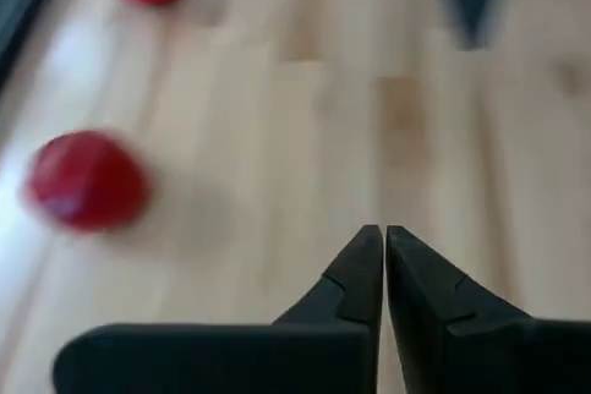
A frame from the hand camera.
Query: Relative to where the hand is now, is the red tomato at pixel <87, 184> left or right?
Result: I'm going with left.
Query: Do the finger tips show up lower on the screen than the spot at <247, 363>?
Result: No.
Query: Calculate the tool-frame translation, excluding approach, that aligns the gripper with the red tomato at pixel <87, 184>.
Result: The gripper should go 16.7 centimeters to the left and 2.8 centimeters down.
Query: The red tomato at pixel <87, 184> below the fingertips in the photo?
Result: No.
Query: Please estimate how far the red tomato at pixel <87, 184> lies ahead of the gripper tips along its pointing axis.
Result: About 12.2 centimeters along the axis.
